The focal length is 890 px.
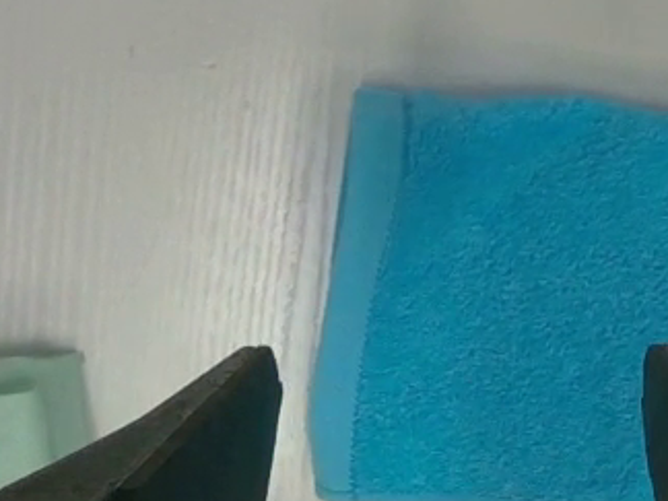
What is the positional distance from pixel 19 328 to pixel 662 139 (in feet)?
0.654

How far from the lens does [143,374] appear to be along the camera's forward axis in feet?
0.923

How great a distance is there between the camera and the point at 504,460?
270 millimetres

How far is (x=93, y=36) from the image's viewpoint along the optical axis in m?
0.267

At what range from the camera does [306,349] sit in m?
0.273

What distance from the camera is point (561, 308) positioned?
0.258 meters

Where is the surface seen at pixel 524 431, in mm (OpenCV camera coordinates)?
(58, 55, 267)

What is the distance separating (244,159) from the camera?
267mm

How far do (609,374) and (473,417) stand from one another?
4.3cm

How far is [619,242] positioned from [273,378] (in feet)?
0.468

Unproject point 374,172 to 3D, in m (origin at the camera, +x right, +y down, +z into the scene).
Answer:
(0.012, -0.023, 0.262)

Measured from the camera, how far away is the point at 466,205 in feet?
0.847

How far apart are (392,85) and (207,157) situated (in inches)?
2.29

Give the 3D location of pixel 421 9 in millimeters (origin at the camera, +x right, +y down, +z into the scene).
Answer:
(25, -69, 253)

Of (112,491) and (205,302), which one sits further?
(205,302)

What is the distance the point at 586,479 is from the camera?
0.876 ft

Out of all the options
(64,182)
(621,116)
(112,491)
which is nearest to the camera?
(112,491)

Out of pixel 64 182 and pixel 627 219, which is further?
pixel 64 182

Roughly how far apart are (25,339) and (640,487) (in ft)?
0.632

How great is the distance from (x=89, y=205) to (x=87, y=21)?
0.053 m

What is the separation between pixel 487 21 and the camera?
251 mm

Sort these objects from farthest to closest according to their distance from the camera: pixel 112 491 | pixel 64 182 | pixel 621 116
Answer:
pixel 64 182 → pixel 621 116 → pixel 112 491

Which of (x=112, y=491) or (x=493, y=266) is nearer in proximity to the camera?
(x=112, y=491)
